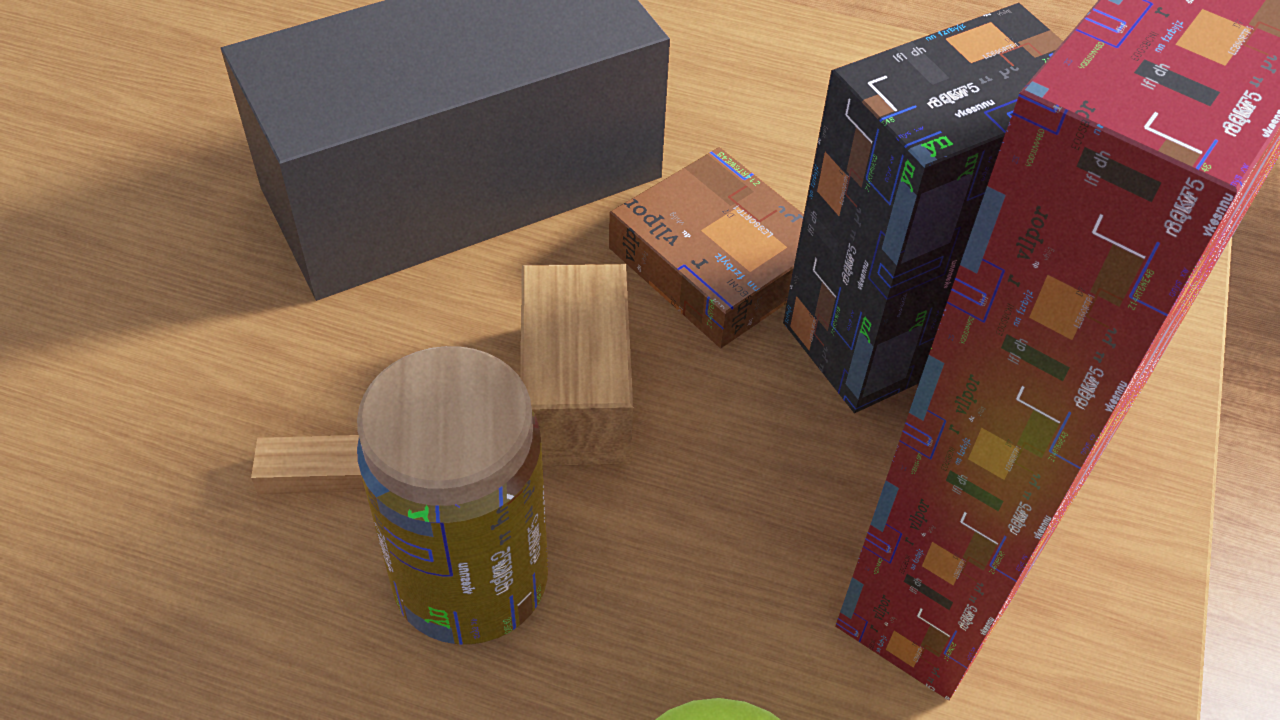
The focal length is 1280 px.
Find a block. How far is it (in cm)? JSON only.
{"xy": [307, 465], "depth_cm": 55.6}
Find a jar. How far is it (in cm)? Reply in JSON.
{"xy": [456, 492], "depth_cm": 42.9}
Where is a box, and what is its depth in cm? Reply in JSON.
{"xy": [445, 124], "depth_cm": 58.5}
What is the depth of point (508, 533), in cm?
46.1
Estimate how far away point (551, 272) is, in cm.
58.4
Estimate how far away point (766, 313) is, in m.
0.63
